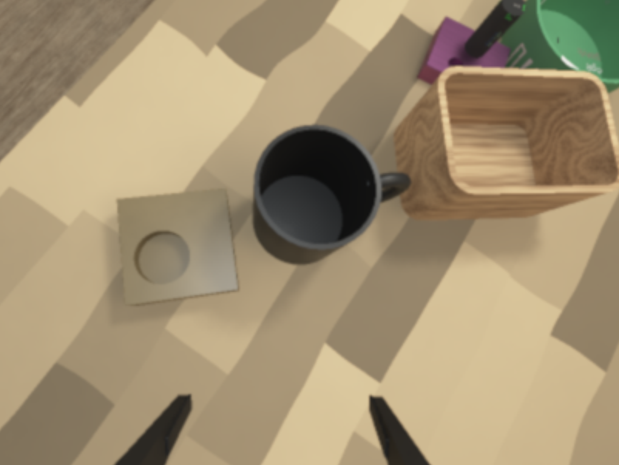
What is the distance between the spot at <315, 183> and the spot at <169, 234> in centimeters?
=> about 12.7 cm
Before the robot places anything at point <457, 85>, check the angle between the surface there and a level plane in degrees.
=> about 90 degrees
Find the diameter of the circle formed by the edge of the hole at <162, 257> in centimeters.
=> about 3.9 cm
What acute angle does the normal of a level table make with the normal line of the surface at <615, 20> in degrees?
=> about 87 degrees
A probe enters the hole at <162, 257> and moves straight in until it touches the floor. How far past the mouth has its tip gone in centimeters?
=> about 1.2 cm
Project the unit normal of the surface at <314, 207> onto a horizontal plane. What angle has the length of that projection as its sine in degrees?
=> about 0 degrees
